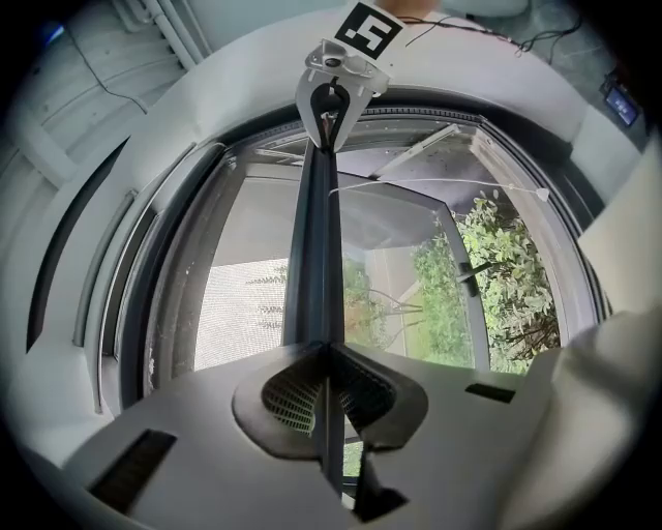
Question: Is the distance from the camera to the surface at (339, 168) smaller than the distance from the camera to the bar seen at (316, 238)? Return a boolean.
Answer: False

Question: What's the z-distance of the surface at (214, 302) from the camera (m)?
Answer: Approximately 0.279 m

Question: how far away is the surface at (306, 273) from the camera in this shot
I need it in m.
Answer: Approximately 0.128 m

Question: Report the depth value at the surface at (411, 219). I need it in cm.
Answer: Approximately 51.1 cm

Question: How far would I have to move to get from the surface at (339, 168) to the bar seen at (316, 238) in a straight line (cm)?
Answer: Approximately 43.9 cm

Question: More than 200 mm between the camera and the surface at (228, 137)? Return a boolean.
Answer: True

